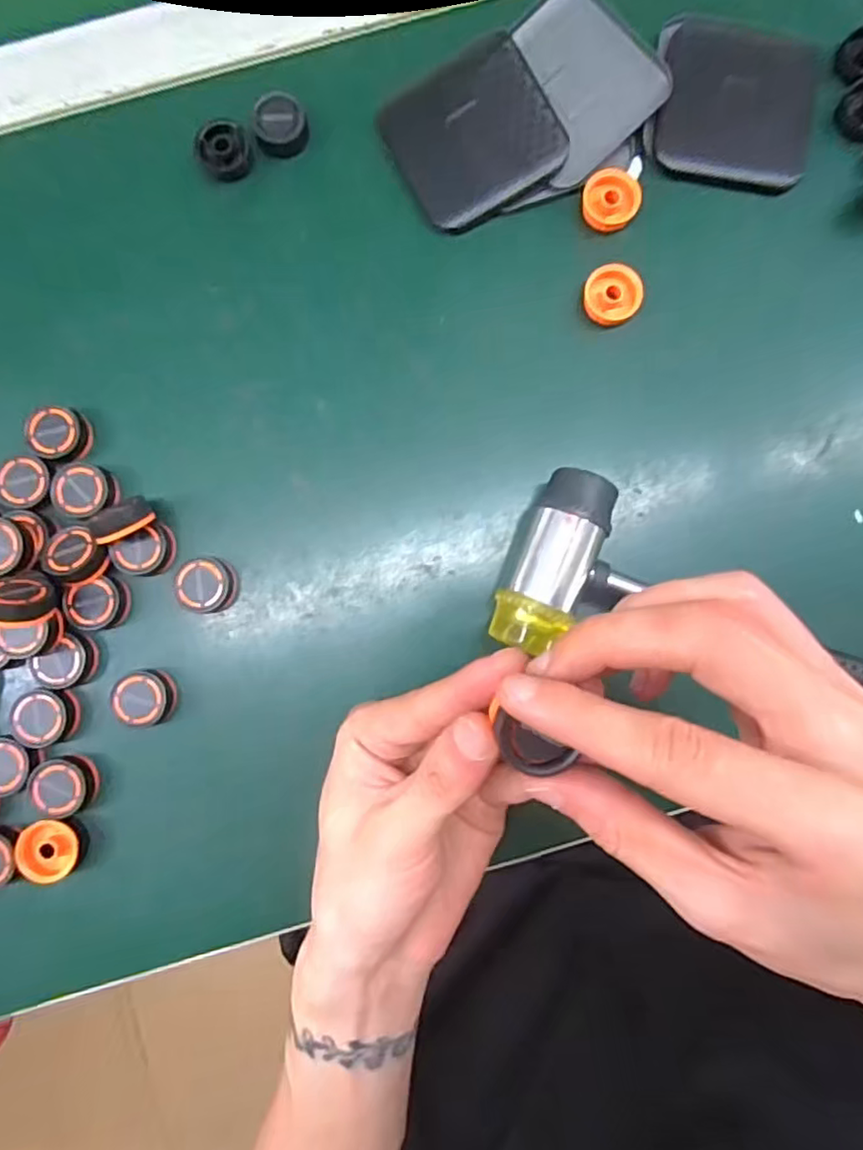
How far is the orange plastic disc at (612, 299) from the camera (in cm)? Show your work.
Opposite edges: (612, 263), (612, 328)
True size ≈ 3.0 cm
Apparent size = 328 - 263 = 65 px
Focal length ≈ 610 px
Distance = focal length × true size / apparent size = 610 × 3.0 / 65 = 28.2 cm
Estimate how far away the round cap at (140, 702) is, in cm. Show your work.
Opposite edges: (110, 698), (178, 698)
True size ≈ 3.1 cm
Apparent size = 178 - 110 = 68 px
Distance = focal length × true size / apparent size = 610 × 3.1 / 68 = 27.8 cm
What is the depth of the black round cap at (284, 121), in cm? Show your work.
Opposite edges: (281, 91), (281, 159)
True size ≈ 3.2 cm
Apparent size = 159 - 91 = 68 px
Distance = focal length × true size / apparent size = 610 × 3.2 / 68 = 28.7 cm
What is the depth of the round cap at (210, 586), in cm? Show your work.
Opposite edges: (174, 586), (238, 586)
True size ≈ 2.9 cm
Apparent size = 238 - 174 = 64 px
Distance = focal length × true size / apparent size = 610 × 2.9 / 64 = 27.6 cm
